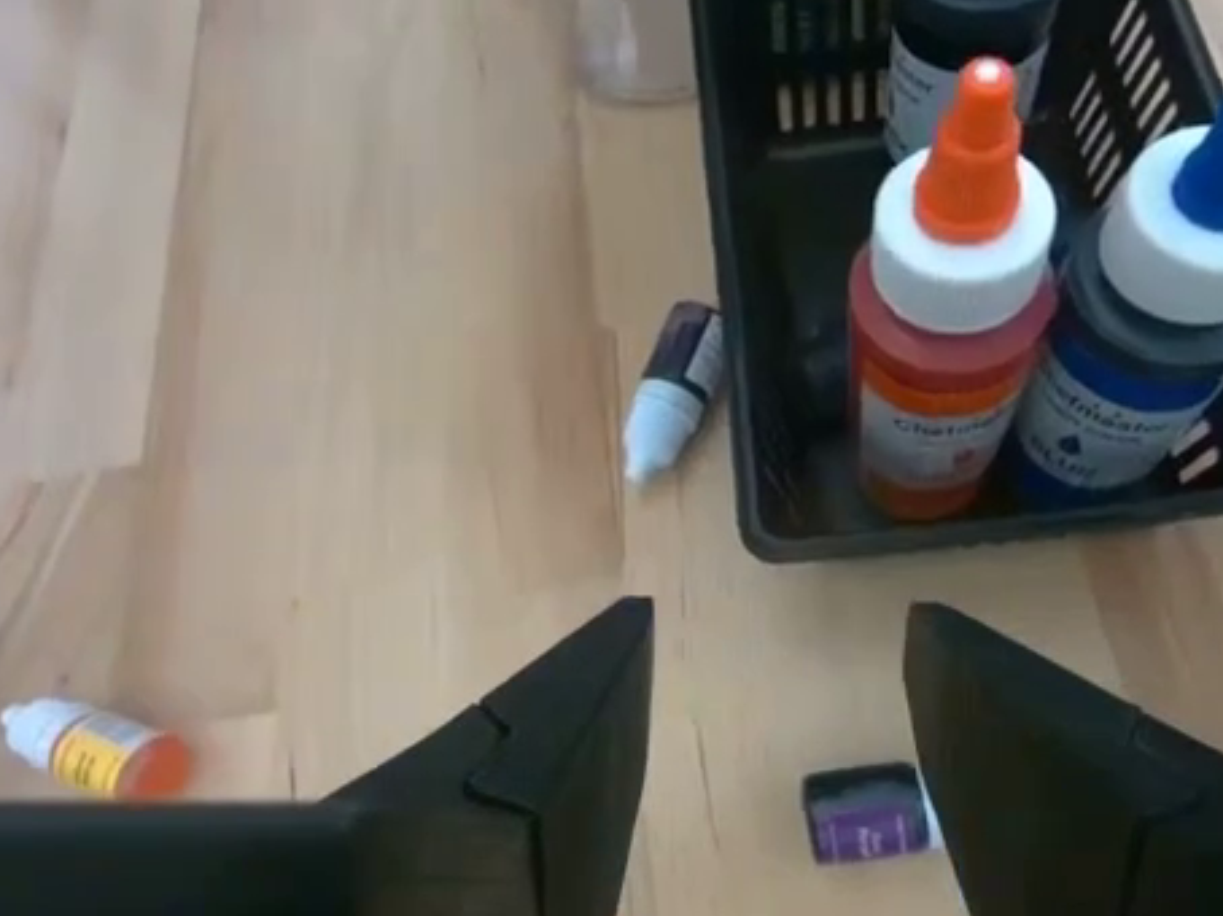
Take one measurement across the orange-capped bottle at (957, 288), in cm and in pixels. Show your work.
Real size: about 3.4 cm
Edge pixels: (849, 288), (1054, 288)
Size in the image = 1054 - 849 = 205 px
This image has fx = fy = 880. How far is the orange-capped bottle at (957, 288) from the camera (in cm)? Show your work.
Depth = focal length * real size / size in the image = 880 * 3.4 / 205 = 14.6 cm
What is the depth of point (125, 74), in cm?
31.8
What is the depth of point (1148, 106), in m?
0.21
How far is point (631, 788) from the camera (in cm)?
9.2
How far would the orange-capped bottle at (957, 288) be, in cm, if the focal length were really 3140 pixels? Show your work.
Depth = focal length * real size / size in the image = 3140 * 3.4 / 205 = 52.1 cm
